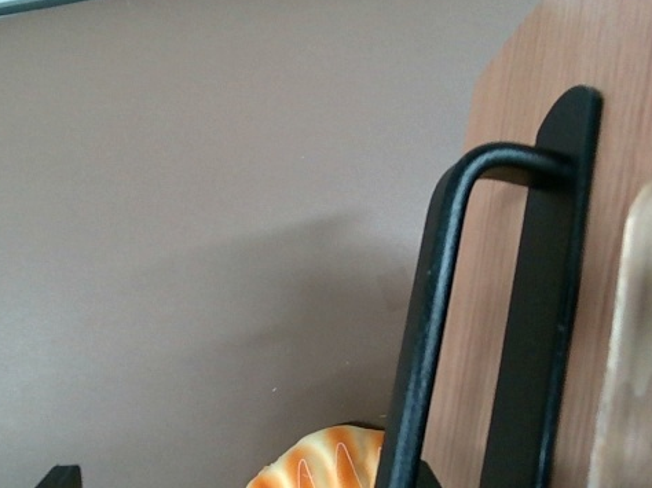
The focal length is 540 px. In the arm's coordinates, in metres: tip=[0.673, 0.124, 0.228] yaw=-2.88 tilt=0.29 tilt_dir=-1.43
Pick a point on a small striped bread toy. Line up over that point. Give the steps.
Small striped bread toy: pixel (314, 479)
Going straight down, the gripper lands at: (245, 387)
Gap right in the image ≈ 0.046 m
Gap up in the image ≈ -0.058 m
Image right, in the arm's axes = (cos(yaw), sin(yaw)) = (cos(-2.88), sin(-2.88)) = (-0.966, -0.259)
Image up, in the arm's axes = (-sin(yaw), cos(yaw)) = (0.259, -0.966)
Move = gap right * image right + gap up * image up = 0.046 * (-0.966, -0.259) + (-0.058) * (0.259, -0.966) = (-0.059, 0.044) m
Target = tip + move = (0.673, 0.124) + (-0.059, 0.044) = (0.614, 0.168) m
Length of the move = sqrt((-0.059)^2 + 0.044^2) = 0.074 m
Lined up before the move (within 0.02 m)? 0.074 >= 0.02, so no
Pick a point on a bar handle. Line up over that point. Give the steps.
Bar handle: pixel (425, 352)
Going straight down, the gripper lands at: (245, 387)
Gap right in the image ≈ 0.048 m
Gap up in the image ≈ 0.029 m
Image right, in the arm's axes = (cos(yaw), sin(yaw)) = (cos(-2.88), sin(-2.88)) = (-0.966, -0.259)
Image up, in the arm's axes = (-sin(yaw), cos(yaw)) = (0.259, -0.966)
Move = gap right * image right + gap up * image up = 0.048 * (-0.966, -0.259) + 0.029 * (0.259, -0.966) = (-0.039, -0.040) m
Target = tip + move = (0.673, 0.124) + (-0.039, -0.040) = (0.634, 0.084) m
Length of the move = sqrt((-0.039)^2 + (-0.040)^2) = 0.056 m
Lined up before the move (within 0.02 m)? 0.056 >= 0.02, so no
